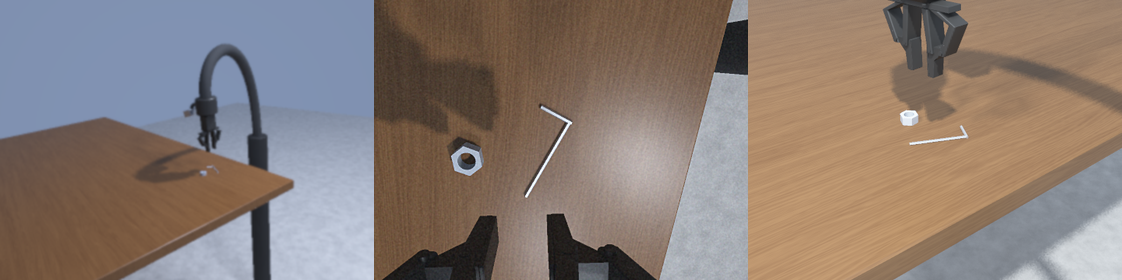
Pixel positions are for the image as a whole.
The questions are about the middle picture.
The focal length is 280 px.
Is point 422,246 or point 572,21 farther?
point 422,246

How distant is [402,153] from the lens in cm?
19.1

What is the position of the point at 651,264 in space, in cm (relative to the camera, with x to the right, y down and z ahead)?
(7.7, 10.6, 24.4)

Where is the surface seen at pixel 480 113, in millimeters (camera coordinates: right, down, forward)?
(-56, -18, 190)

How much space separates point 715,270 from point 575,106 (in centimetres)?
159.2

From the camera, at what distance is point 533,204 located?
215 millimetres

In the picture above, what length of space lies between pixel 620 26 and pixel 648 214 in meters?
0.144

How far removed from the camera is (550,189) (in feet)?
0.698

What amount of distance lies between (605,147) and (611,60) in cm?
6.2

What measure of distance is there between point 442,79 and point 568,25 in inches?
3.56

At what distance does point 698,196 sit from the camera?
51.24 inches

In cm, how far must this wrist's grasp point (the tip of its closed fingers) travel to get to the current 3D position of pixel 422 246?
13.3

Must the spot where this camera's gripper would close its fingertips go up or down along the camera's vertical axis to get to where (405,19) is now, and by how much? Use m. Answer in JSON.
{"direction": "up", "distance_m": 0.117}

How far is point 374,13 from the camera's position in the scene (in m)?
0.164

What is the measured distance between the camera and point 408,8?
166 mm

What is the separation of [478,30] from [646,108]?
12.6cm

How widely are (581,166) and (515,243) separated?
84mm

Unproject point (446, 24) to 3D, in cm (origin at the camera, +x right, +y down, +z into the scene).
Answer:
(-7.2, -7.3, 17.1)

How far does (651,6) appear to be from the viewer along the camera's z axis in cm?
18.4

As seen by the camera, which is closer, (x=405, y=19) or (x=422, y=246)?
(x=405, y=19)

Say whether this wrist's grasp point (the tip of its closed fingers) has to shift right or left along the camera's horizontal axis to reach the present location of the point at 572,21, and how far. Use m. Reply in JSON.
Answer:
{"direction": "right", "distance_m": 0.025}

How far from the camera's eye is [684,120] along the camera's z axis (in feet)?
0.686

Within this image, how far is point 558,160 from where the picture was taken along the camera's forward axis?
0.678 feet
